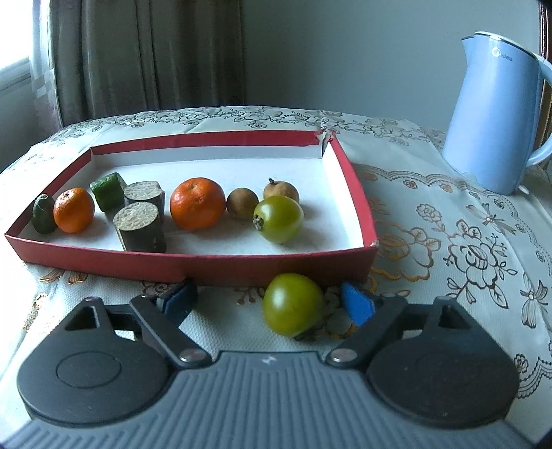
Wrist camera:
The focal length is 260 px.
width across the orange located at (198, 201): 4.4cm
depth order the green tomato located at (294, 299) vs the orange located at (198, 201) - farther: The orange
